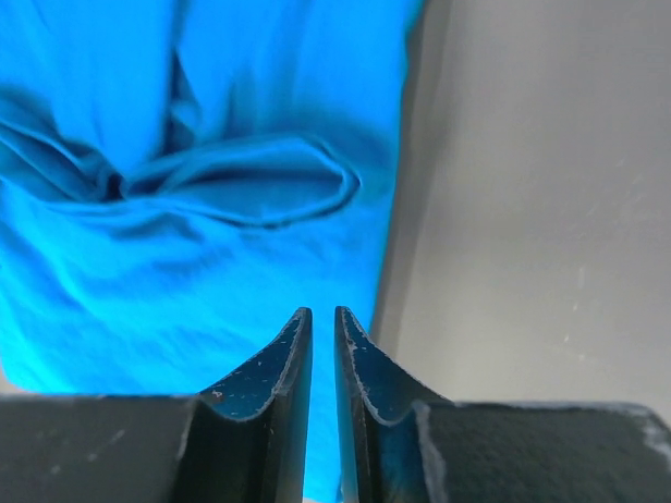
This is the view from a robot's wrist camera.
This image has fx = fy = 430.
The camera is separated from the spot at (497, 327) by 7 in.
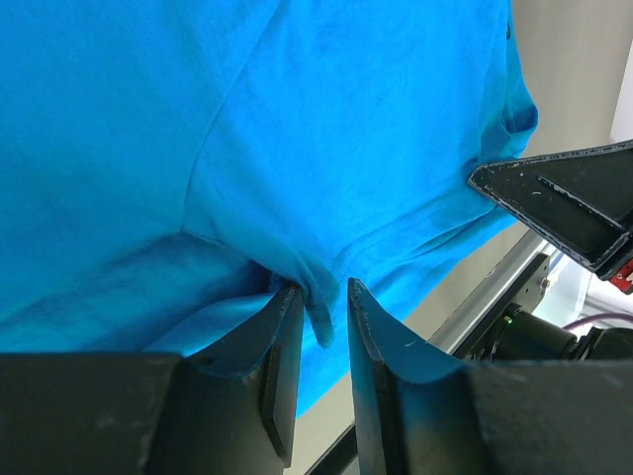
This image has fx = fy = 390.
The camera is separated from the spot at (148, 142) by 4 in.
